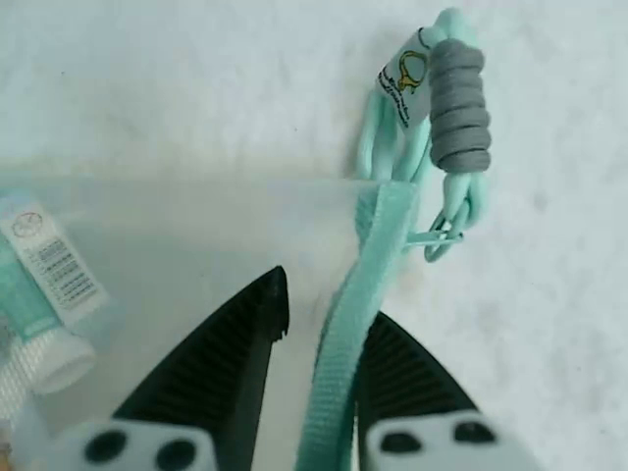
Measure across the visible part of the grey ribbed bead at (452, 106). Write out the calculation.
True span ~ 1.5 cm
Endpoints: (430, 107), (484, 105)
Apparent span = sqrt((484 - 430)**2 + (107 - 105)**2) = 54 px
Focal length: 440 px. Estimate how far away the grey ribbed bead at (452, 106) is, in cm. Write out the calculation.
Depth = focal length * true span / apparent span = 440 * 1.5 / 54 = 12.2 cm
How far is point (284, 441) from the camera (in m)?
0.173
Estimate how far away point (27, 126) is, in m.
0.194
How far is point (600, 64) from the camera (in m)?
0.174
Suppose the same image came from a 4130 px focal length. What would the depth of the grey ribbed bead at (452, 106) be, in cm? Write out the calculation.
Depth = focal length * true span / apparent span = 4130 * 1.5 / 54 = 114.7 cm
